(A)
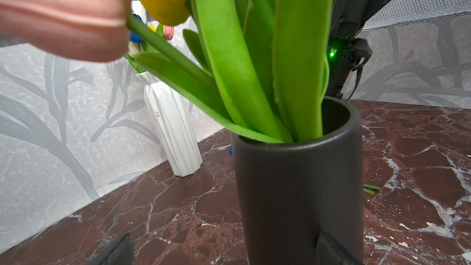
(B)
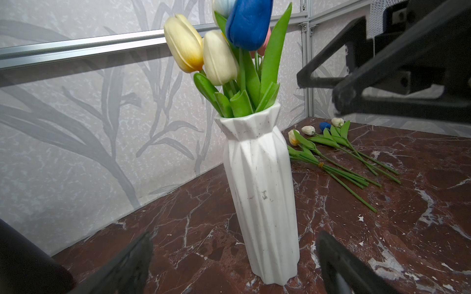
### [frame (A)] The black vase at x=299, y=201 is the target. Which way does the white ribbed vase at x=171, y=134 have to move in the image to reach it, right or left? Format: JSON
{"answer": "right"}

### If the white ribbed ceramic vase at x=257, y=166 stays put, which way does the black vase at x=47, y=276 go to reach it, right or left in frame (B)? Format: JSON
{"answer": "right"}

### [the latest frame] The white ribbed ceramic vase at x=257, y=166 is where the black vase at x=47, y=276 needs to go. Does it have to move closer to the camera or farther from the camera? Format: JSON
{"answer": "closer"}

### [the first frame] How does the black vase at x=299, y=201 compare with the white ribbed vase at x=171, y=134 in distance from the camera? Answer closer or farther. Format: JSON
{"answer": "closer"}

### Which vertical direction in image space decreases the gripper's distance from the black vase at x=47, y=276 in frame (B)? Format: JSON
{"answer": "down"}

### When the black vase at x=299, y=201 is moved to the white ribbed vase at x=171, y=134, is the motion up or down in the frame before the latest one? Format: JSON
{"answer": "up"}

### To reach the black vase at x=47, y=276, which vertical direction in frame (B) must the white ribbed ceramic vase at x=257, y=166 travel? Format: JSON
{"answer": "down"}

